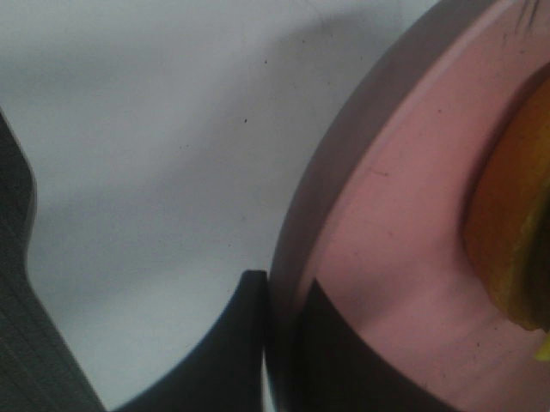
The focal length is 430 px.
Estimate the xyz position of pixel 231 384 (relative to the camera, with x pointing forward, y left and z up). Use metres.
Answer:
(0.066, 0.007, -0.030)

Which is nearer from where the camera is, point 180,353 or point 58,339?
point 58,339

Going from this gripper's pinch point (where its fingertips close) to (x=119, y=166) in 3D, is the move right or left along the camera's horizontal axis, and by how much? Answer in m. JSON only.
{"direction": "left", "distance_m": 0.077}

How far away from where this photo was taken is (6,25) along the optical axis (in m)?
0.17

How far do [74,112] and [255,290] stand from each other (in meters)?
0.14

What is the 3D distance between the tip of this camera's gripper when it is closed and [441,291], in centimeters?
5.4

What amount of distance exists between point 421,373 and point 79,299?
17.3 centimetres

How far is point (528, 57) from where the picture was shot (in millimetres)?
108

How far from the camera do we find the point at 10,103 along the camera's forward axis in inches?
7.03

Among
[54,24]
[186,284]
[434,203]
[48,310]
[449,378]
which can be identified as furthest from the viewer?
[186,284]

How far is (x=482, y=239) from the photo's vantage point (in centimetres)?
12.9

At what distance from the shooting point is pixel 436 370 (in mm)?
144

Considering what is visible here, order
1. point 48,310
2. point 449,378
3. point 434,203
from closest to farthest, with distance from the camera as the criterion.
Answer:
point 434,203
point 449,378
point 48,310

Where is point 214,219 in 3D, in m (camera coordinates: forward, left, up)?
(0.254, 0.036, -0.018)

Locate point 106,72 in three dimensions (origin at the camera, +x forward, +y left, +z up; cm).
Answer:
(19.3, 7.5, 5.2)

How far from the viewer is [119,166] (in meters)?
0.21

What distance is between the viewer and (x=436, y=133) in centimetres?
10.9

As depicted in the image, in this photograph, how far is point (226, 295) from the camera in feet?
0.92

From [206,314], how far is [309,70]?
0.17 m

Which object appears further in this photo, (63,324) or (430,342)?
(63,324)

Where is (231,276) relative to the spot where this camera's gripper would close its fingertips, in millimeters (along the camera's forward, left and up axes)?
(158, 28, -26)

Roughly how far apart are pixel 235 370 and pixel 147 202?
0.557 ft

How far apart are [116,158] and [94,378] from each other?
0.14 meters

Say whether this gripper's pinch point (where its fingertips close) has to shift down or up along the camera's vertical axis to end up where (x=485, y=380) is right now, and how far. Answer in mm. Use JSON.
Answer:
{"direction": "down", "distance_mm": 37}

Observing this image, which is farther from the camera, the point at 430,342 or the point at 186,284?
the point at 186,284

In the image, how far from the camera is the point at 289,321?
9.4cm
